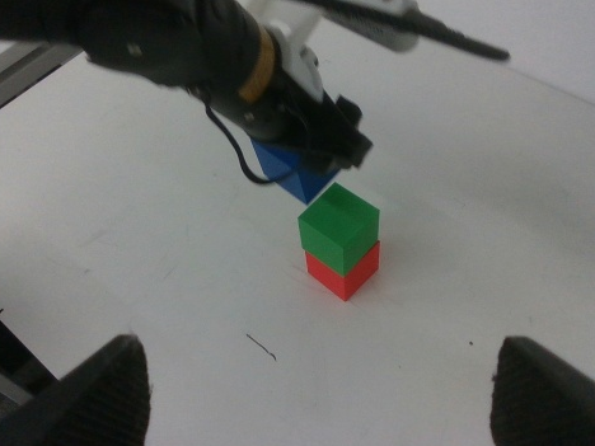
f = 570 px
- distance camera to point (472, 181): 0.61 m
- estimated depth of the blue cube at (294, 172): 0.41 m
- point (439, 346)/point (92, 366) closer to camera: Point (92, 366)
